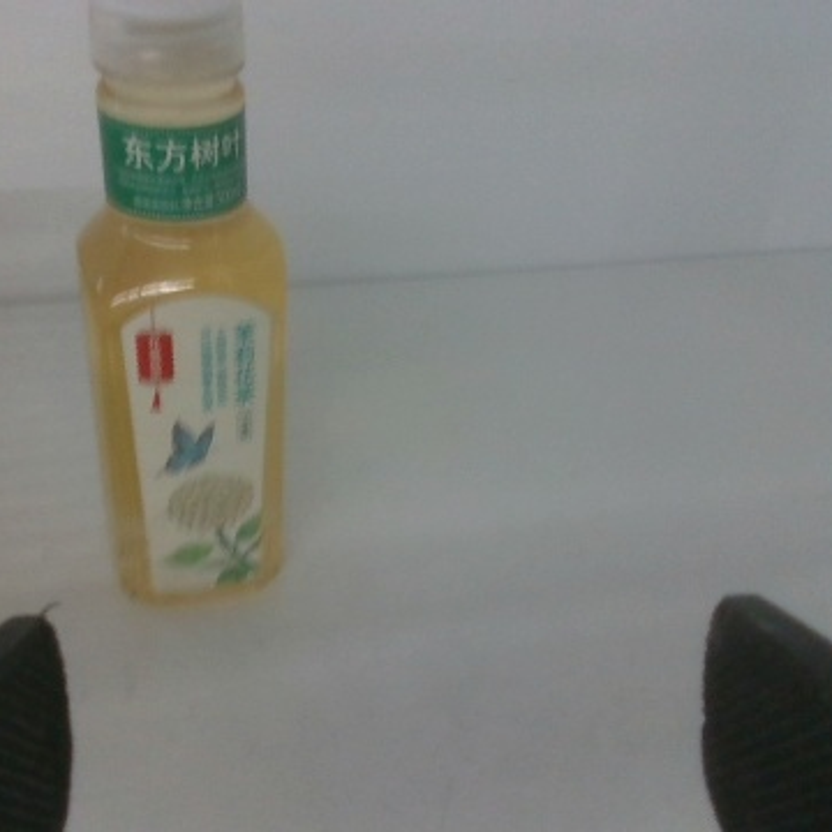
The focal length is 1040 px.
the bottle located at (x=181, y=262) forward distance from tips along the tool axis = 0.191 meters
the bottle located at (x=181, y=262) sideways distance from gripper = 0.051 meters left
